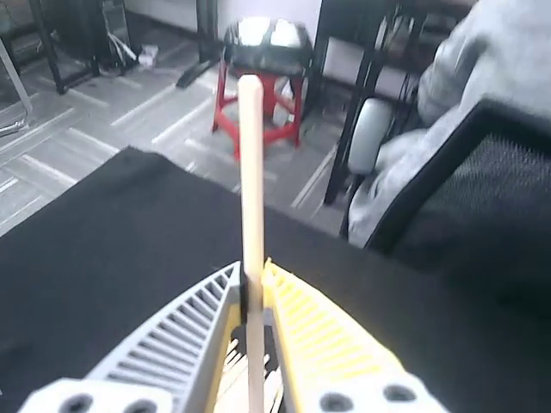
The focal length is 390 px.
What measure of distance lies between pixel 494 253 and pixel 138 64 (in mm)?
2010

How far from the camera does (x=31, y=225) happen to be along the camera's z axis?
1.590ft

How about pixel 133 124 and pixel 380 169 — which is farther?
pixel 133 124

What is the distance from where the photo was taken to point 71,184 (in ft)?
4.80

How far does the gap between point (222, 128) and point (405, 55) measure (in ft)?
2.71

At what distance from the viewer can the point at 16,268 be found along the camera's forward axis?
445mm

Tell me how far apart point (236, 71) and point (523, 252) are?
1.16 m

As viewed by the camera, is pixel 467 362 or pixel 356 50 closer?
pixel 467 362

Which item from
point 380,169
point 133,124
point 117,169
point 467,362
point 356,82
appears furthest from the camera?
point 133,124

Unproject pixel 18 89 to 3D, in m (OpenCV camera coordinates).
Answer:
(-1.005, -0.459, 1.588)

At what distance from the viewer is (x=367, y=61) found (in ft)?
3.98

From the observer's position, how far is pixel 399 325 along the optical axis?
0.45 meters

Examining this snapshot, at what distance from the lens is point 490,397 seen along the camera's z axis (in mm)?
404

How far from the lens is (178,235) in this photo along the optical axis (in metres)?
0.50

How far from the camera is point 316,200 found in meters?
1.55

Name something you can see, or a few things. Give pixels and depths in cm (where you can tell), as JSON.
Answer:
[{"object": "stool seat", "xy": [268, 33], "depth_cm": 142.4}, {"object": "chopstick", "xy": [250, 172]}]

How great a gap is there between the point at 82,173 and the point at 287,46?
909mm

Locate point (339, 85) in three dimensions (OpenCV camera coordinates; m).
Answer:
(0.388, -0.620, 2.077)
